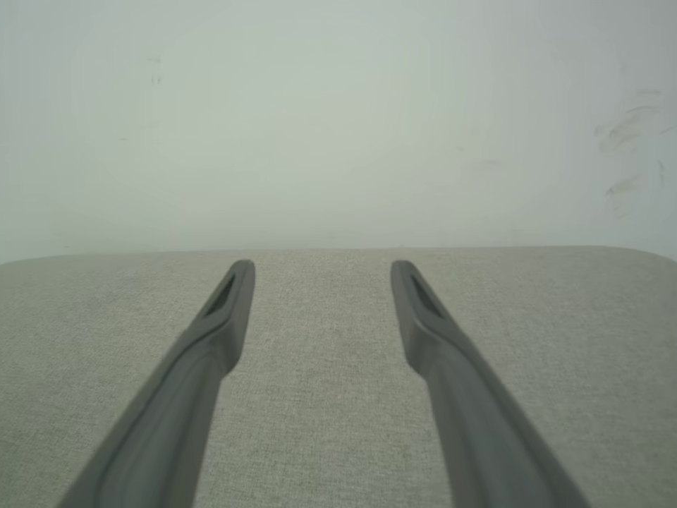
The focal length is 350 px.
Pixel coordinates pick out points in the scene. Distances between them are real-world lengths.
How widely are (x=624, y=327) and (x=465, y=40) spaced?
0.413m

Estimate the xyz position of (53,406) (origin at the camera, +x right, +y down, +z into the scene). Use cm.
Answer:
(-24.6, 13.2, 27.7)

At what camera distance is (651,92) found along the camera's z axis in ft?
1.595

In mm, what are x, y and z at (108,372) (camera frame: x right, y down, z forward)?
(-215, 111, 306)

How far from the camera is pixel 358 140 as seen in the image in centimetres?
56.8

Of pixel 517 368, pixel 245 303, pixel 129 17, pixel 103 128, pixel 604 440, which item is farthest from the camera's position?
pixel 103 128

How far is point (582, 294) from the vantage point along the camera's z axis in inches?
14.31

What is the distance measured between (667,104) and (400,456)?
2.008ft

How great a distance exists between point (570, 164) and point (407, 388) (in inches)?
18.94

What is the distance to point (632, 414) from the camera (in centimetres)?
24.6

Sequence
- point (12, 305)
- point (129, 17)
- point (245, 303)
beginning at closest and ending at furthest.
1. point (245, 303)
2. point (12, 305)
3. point (129, 17)

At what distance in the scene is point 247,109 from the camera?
0.561 meters

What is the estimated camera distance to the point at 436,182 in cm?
58.7

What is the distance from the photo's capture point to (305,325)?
0.341m

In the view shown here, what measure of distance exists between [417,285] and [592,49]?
0.577 meters

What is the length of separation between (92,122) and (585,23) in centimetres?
80.6

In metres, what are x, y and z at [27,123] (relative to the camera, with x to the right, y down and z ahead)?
(-0.611, -0.257, 0.619)

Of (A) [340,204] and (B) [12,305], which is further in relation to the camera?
(A) [340,204]

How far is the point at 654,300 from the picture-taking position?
0.349 m

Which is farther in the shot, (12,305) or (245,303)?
(12,305)

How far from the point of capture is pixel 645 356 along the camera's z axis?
0.289 m

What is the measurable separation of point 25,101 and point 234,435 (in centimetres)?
75.6

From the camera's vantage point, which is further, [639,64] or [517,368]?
[639,64]
